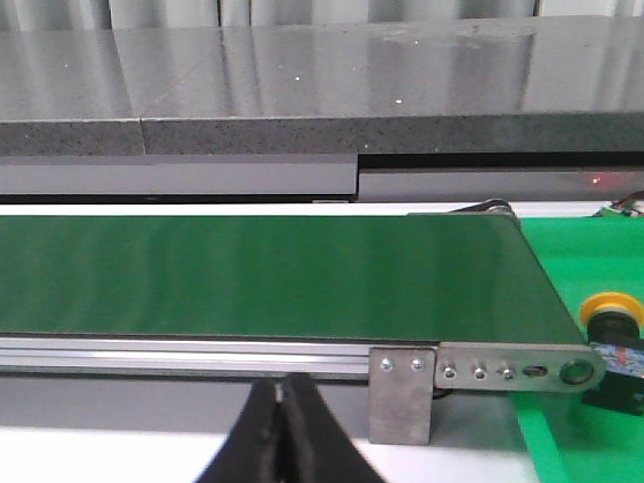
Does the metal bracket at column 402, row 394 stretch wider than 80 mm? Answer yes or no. No.
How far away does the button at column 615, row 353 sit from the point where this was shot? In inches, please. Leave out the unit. 13.4
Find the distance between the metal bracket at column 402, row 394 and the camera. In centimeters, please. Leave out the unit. 31.1
